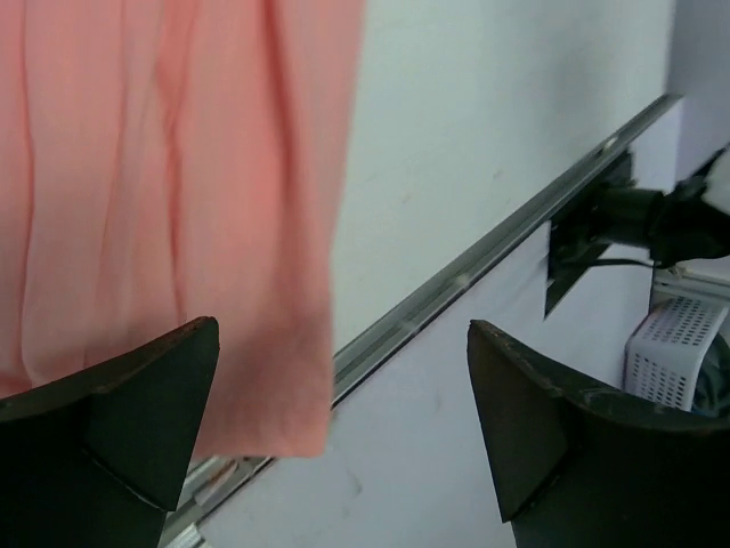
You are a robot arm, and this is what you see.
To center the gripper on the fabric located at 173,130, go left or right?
Left, no doubt.

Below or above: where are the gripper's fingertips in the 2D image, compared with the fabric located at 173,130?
In the 2D image, the gripper's fingertips are below the fabric located at 173,130.

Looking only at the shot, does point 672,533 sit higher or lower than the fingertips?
In the shot, point 672,533 appears lower than the fingertips.

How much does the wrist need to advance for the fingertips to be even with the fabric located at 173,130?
Around 0.09 metres to go.

